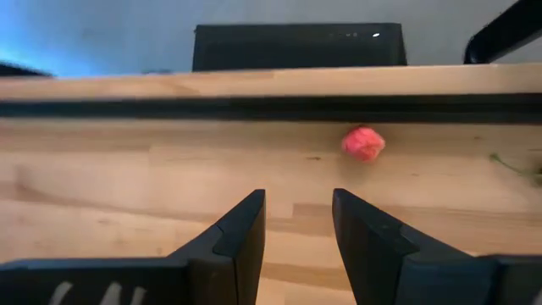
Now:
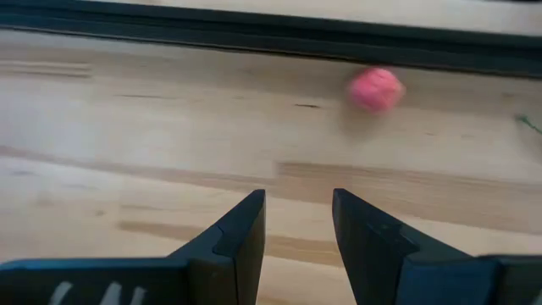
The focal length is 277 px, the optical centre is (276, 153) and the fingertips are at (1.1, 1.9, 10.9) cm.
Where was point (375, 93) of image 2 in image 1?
[360, 147]
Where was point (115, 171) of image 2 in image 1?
[170, 218]
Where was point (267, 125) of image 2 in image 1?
[281, 176]
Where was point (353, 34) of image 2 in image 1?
[339, 103]
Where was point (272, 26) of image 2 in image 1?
[278, 104]
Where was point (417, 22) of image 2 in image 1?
[387, 92]
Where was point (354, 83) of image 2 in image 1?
[345, 139]
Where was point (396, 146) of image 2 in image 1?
[387, 186]
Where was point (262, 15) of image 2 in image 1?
[270, 97]
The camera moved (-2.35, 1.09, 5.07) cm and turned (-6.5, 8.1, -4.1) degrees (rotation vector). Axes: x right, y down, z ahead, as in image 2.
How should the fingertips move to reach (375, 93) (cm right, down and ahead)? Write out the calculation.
In image 1: (360, 147)
Lens distortion: small
Without the rotation = (360, 147) rotated by (6.5, -8.1, 4.1) degrees = (321, 121)
Parallax in x = 321 - 375 = -54 px
Pixels from centre = 321 - 276 = 45 px
Depth = (focal length * move right - pixels from centre * move ahead) / parallax = (277 * (-2.35) - 45 * 5.07) / (-54) = (-650.95 - 228.15) / (-54) = -879.1 / (-54) = 16.3 cm
Right of the camera = (x - centre x) * depth / focal length = (375 - 276) * 16.3 / 277 = 5.8 cm
Down from the camera = (y - centre y) * depth / focal length = (93 - 153) * 16.3 / 277 = -3.5 cm
Offset = (right, down, depth) - fingertips = (5.8, -3.5, 16.3) - (1.1, 1.9, 10.9) = (4.7, -5.4, 5.4) cm
If I closed now, would that point be between the fingertips? no
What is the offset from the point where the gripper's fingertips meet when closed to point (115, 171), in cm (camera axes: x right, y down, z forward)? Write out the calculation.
In image 1: (170, 218)
Lens distortion: small
Without the rotation = (170, 218) rotated by (6.5, -8.1, 4.1) degrees = (121, 179)
Parallax in y = 179 - 171 = 8 px, too small to triangulate
Depth by eye ≈ 20.7 cm
Right of the camera ≈ -12.2 cm
Down from the camera ≈ 1.3 cm
Offset = (right, down, depth) - fingertips = (-12.2, 1.3, 20.7) - (1.1, 1.9, 10.9) = (-13.3, -0.6, 9.8) cm
If I closed now, would that point be between the fingertips? no
